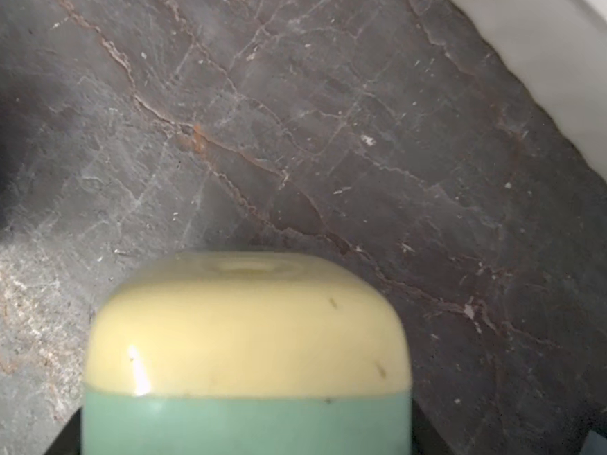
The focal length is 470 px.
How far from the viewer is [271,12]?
173 mm

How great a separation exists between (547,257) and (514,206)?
0.023 m

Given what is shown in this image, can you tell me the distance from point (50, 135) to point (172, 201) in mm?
50

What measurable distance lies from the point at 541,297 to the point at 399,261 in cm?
5.7

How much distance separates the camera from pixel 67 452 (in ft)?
0.262

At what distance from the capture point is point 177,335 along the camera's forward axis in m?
0.071

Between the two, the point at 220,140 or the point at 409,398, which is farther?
the point at 220,140

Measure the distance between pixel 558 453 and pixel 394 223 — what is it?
0.336 ft

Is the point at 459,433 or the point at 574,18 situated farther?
the point at 459,433

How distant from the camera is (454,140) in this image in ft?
0.618

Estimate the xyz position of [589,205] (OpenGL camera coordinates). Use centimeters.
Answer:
(11.0, 1.0, -20.0)

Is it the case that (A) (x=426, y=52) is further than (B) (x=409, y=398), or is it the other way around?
(A) (x=426, y=52)

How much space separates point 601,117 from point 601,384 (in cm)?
9.9

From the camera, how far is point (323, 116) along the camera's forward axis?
178 millimetres

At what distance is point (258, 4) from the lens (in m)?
0.172

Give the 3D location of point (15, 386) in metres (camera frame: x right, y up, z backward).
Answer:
(-0.104, -0.053, -0.160)

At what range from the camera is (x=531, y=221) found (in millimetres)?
196

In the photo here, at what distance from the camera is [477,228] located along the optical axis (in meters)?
0.192

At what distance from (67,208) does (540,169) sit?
0.598 feet

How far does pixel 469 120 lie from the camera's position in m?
0.189

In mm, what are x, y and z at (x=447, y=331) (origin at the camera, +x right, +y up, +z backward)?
(53, -35, -191)

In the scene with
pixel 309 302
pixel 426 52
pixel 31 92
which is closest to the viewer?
pixel 309 302

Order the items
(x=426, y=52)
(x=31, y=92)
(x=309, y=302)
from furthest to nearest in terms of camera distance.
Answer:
(x=426, y=52)
(x=31, y=92)
(x=309, y=302)
